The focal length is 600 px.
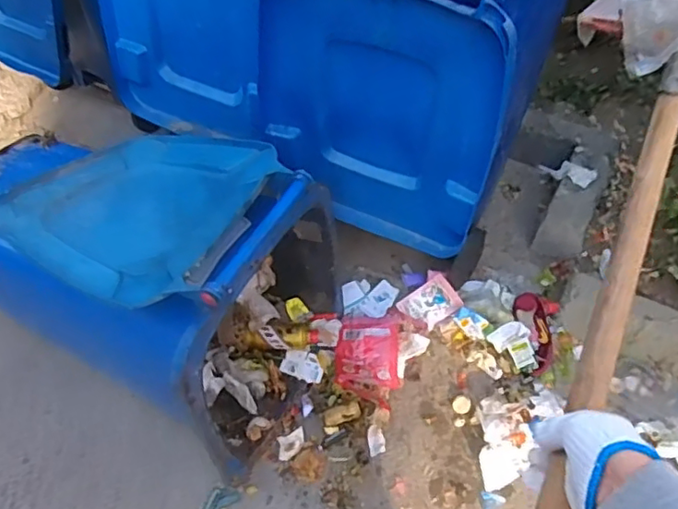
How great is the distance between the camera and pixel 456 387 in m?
1.684

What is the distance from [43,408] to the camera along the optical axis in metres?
1.583

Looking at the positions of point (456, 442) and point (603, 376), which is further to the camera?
point (456, 442)

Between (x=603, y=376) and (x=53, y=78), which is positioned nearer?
(x=603, y=376)

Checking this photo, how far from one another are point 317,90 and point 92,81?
138.2 centimetres

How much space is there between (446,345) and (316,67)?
86.5cm

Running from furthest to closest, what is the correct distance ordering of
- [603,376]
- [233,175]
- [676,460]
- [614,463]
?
1. [676,460]
2. [233,175]
3. [603,376]
4. [614,463]

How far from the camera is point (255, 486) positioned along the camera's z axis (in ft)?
4.840

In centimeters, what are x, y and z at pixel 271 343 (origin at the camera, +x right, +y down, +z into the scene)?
(-18.5, 24.3, 164.6)

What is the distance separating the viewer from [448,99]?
4.128 ft

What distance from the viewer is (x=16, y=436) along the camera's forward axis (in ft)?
5.065

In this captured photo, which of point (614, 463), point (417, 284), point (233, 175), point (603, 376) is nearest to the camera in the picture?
point (614, 463)

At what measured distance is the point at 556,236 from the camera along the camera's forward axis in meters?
1.919

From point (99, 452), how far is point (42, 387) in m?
0.259

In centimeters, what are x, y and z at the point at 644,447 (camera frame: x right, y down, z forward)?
(23.4, 14.8, 48.5)

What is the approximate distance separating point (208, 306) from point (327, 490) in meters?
0.691

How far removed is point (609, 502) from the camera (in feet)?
1.534

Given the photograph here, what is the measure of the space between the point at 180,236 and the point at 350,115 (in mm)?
501

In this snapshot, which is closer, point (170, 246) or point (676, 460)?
point (170, 246)

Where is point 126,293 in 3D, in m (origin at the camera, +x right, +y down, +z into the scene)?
(-0.397, 0.073, 1.100)

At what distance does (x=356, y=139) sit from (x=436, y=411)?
75.4 centimetres

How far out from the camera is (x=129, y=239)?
1223 millimetres

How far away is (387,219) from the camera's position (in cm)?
156.0
